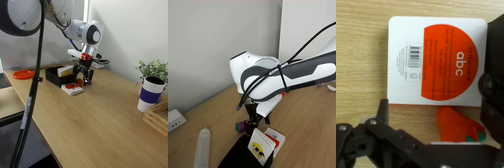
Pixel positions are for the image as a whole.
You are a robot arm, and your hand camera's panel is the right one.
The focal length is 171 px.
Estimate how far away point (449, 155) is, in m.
0.086
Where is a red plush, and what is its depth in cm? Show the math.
Location: (455, 127)
Endpoints: (438, 124), (479, 123)
Size in pixels = √((479 − 438)² + (124 − 123)²) = 41 px
Real size ≈ 4.0 cm
Depth = focal length × real size / size in pixels = 171 × 4.0 / 41 = 16.7 cm
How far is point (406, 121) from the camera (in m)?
0.194
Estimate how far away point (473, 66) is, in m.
0.177
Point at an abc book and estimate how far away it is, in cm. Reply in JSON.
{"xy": [438, 60], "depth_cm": 17.6}
